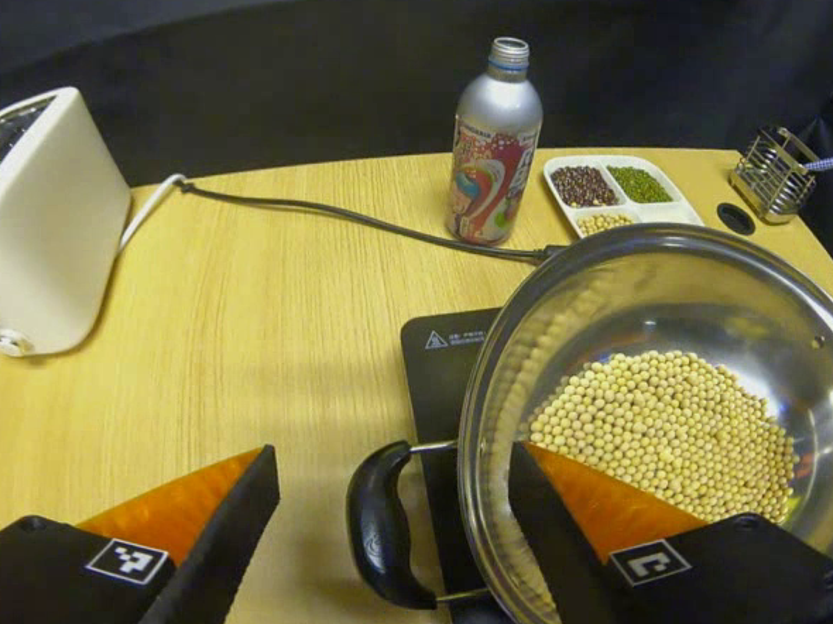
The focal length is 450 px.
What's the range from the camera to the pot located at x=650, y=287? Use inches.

Its depth is about 8.9 inches.

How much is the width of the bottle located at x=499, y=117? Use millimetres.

Best guess: 56 millimetres.

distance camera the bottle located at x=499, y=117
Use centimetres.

Approximately 27.8 centimetres.

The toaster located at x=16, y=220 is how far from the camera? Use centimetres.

21.2 centimetres.

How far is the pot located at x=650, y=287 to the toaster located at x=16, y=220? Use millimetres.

About 391 millimetres, straight-line.

